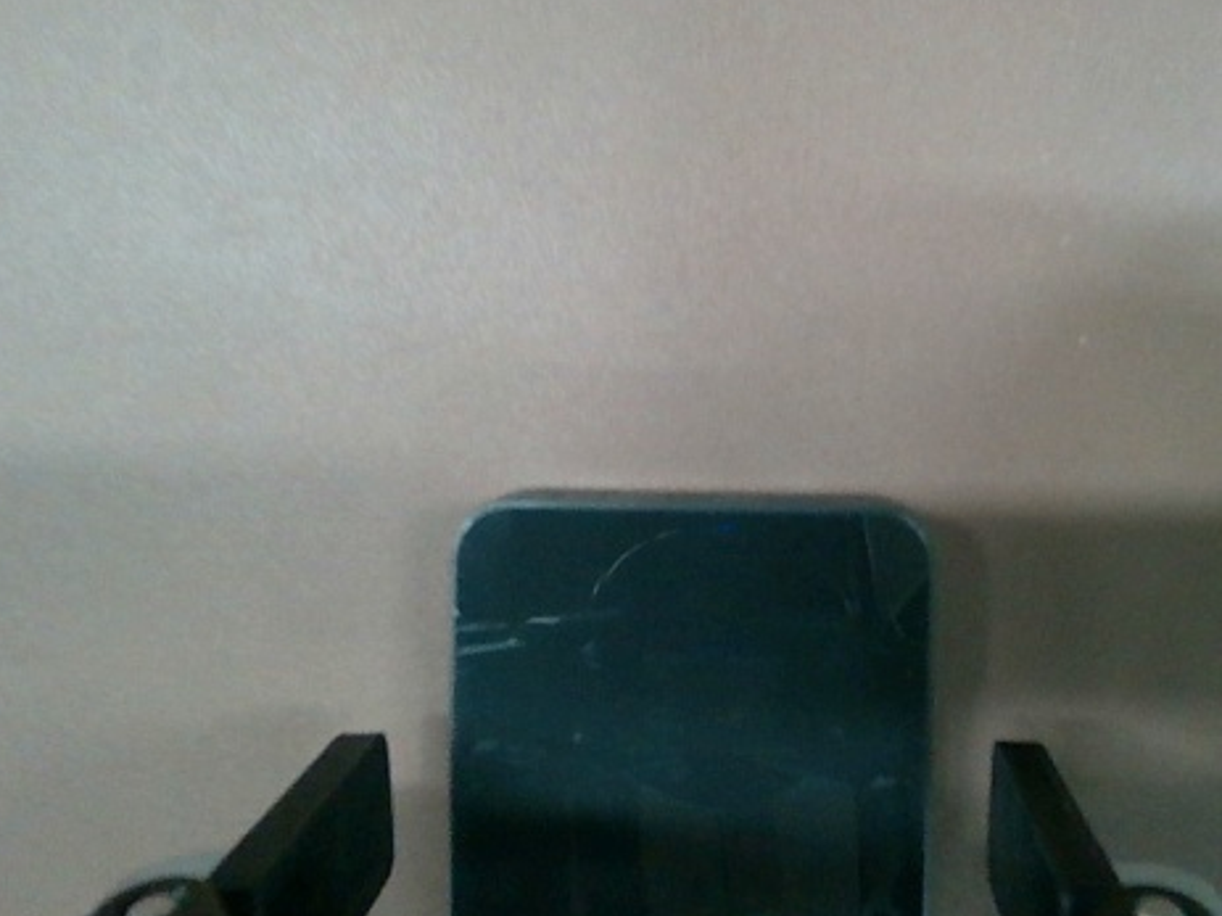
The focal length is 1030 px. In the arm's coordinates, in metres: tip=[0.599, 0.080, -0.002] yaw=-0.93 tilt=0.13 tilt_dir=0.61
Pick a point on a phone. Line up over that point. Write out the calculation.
Phone: pixel (692, 748)
Going straight down, the gripper lands at: (699, 766)
Offset right in the picture ≈ 0.000 m
Offset up in the picture ≈ 0.006 m
Picture right, in the arm's axes = (cos(yaw), sin(yaw)) = (cos(-0.93), sin(-0.93)) = (0.598, -0.802)
Picture up, in the arm's axes = (-sin(yaw), cos(yaw)) = (0.802, 0.598)
Move = offset right * picture right + offset up * picture up = 0.000 * (0.598, -0.802) + 0.006 * (0.802, 0.598) = (0.005, 0.004) m
New position = tip + move = (0.599, 0.080) + (0.005, 0.004) = (0.604, 0.084) m
Distance to move = sqrt(0.005^2 + 0.004^2) = 0.006 m
Lined up already (within 0.02 m)? 0.006 < 0.02, so yes
